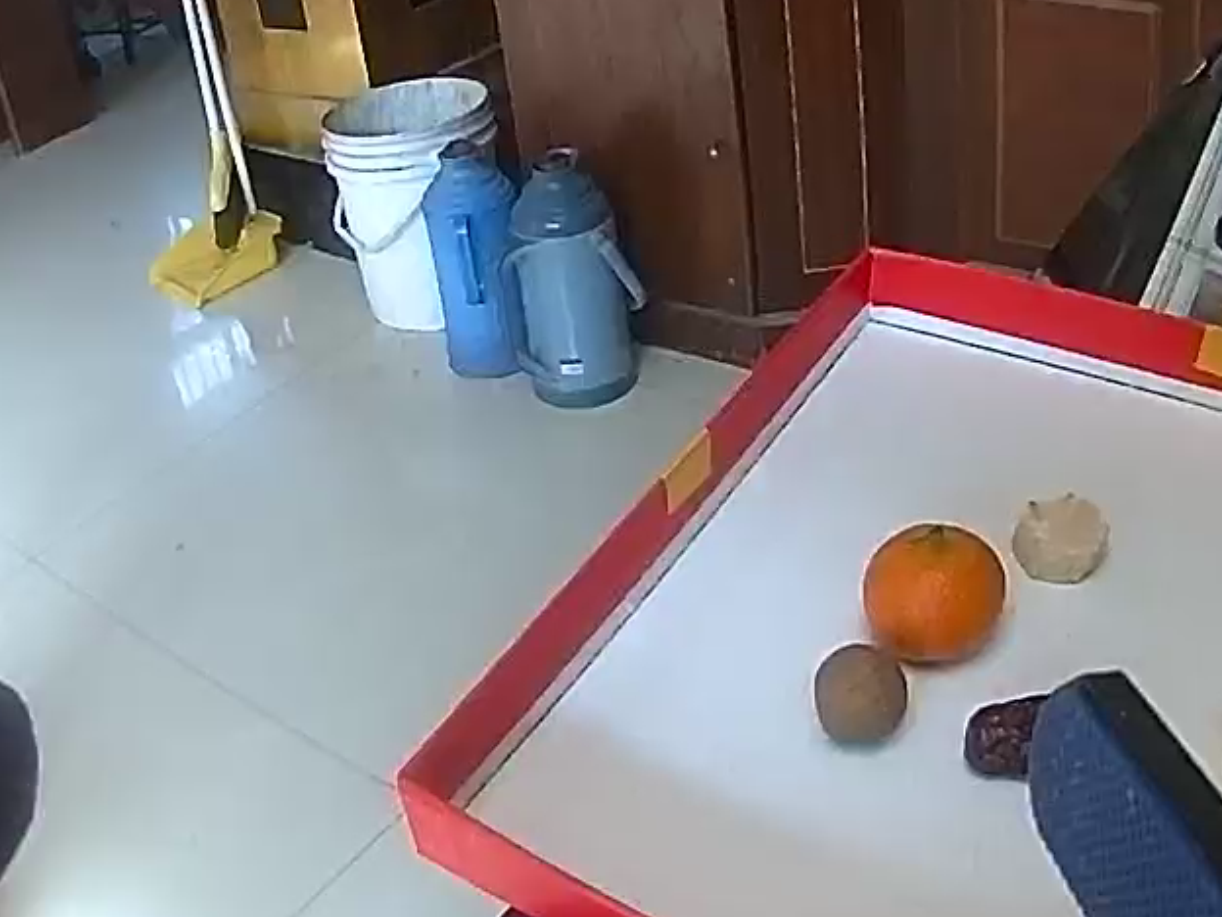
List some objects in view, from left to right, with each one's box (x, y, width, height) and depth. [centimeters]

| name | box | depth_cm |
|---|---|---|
| white plastic bucket | [321, 76, 176, 257] | 192.6 |
| blue thermos jug | [421, 147, 100, 231] | 180.4 |
| blue thermos jug | [507, 151, 139, 257] | 174.1 |
| orange fruit | [862, 523, 145, 141] | 27.1 |
| red date | [964, 694, 86, 86] | 24.4 |
| beige candy block | [1012, 494, 98, 90] | 29.6 |

